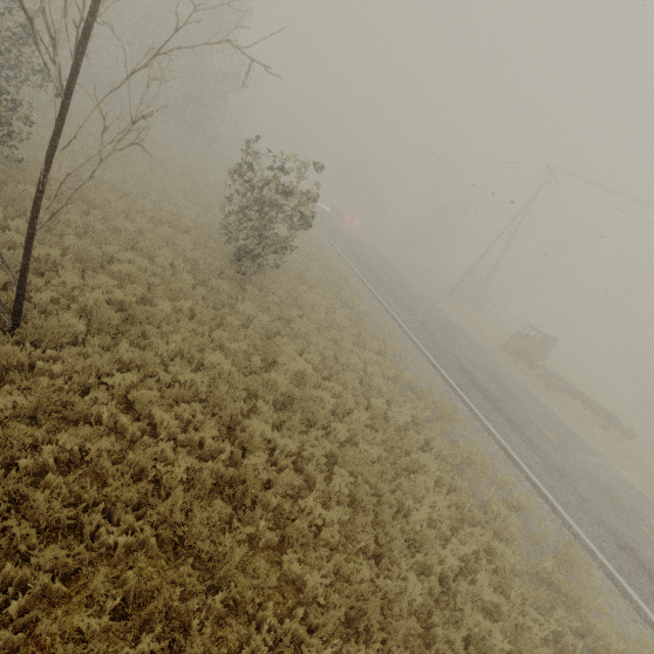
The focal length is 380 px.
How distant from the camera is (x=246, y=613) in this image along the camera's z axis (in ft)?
16.2

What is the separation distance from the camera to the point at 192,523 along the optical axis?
5.19 metres

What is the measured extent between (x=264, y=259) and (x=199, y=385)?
22.1 ft

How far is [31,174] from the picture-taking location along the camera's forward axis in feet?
40.4

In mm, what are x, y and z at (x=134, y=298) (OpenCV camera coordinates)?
(-4916, -722, 9413)

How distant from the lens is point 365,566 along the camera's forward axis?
5923mm

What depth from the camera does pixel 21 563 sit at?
4233 millimetres

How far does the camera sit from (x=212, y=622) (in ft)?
15.3

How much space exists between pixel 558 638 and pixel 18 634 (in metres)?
8.56

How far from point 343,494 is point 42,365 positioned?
6061 millimetres

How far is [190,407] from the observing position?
24.1 feet

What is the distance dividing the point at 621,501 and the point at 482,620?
10.3 m

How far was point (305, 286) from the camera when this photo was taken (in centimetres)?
1640

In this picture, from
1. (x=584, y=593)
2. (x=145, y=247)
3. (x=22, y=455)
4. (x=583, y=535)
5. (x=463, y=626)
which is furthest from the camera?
(x=145, y=247)

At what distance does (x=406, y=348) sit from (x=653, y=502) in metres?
10.8

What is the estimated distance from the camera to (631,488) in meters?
14.5

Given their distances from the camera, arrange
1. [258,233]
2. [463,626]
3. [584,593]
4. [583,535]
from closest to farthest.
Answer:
[463,626], [584,593], [583,535], [258,233]

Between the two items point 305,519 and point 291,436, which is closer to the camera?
point 305,519

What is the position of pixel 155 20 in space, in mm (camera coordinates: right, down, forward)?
(-11403, -20235, 25065)

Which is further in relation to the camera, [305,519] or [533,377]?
[533,377]

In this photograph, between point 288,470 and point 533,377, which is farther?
point 533,377
